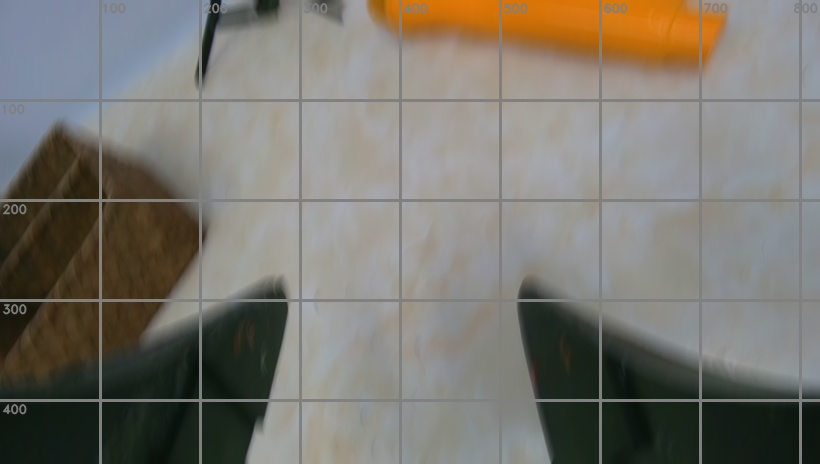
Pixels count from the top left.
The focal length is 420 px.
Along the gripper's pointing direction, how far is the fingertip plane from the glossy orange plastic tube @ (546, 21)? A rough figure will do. about 17 cm
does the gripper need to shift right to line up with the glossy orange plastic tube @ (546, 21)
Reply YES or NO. YES
